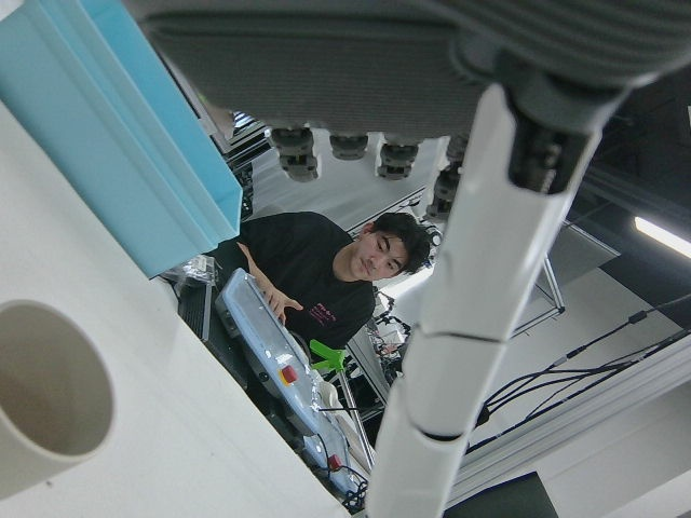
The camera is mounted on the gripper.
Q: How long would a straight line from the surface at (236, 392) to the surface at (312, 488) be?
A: roughly 8.3 in
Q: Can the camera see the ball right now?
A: no
